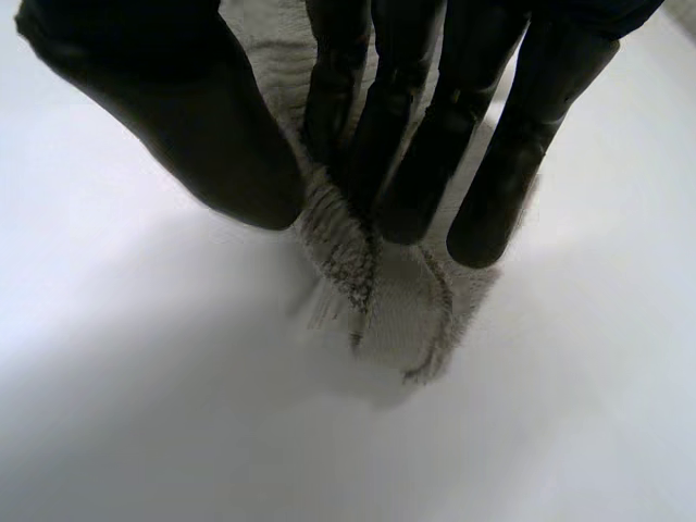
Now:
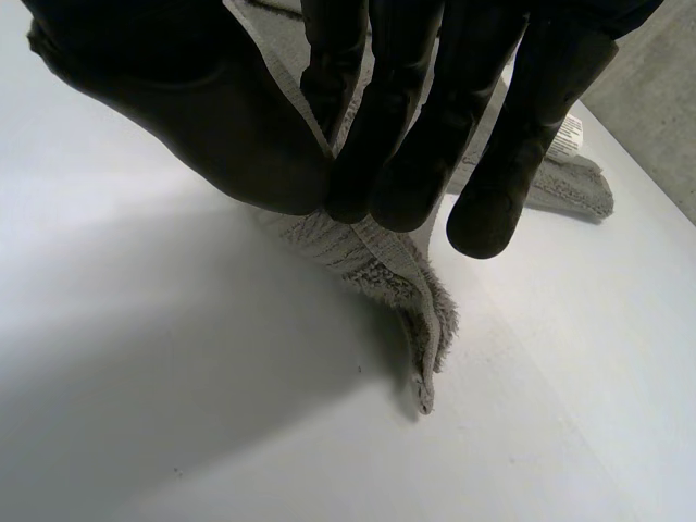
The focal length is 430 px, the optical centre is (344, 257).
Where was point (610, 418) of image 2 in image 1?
[647, 394]
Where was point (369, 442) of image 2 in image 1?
[385, 417]
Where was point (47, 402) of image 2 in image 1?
[120, 385]
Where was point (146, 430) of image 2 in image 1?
[194, 407]
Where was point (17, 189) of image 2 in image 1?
[86, 207]
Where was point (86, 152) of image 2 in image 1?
[138, 165]
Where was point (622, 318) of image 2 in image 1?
[683, 287]
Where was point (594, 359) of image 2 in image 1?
[638, 334]
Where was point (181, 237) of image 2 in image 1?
[220, 238]
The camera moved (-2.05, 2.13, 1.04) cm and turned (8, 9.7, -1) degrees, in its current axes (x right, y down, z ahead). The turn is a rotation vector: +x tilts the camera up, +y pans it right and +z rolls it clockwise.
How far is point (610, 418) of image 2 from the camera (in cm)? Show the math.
Same point in image 1: (647, 394)
Lens distortion: small
Corrected for the turn = (647, 394) rotated by (-8, -9.7, 1) degrees = (559, 451)
Shift in x = 559 − 610 = -51 px
Pixels from centre = 559 − 344 = 215 px
Depth = (focal length × move right − pixels from centre × move ahead) ÷ shift = (430 × (-2.05) − 215 × 1.04) ÷ (-51) = (-881.5 − 223.6) ÷ (-51) = -1105.1 ÷ (-51) = 21.7 cm
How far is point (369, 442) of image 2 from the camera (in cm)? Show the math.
Same point in image 1: (385, 417)
Lens distortion: small
Corrected for the turn = (385, 417) rotated by (-8, -9.7, 1) degrees = (309, 490)
Shift in x = 309 − 369 = -60 px
Pixels from centre = 309 − 344 = -35 px
Depth = (focal length × move right − pixels from centre × move ahead) ÷ shift = (430 × (-2.05) − (-35) × 1.04) ÷ (-60) = (-881.5 − (-36.4)) ÷ (-60) = -845.1 ÷ (-60) = 14.1 cm
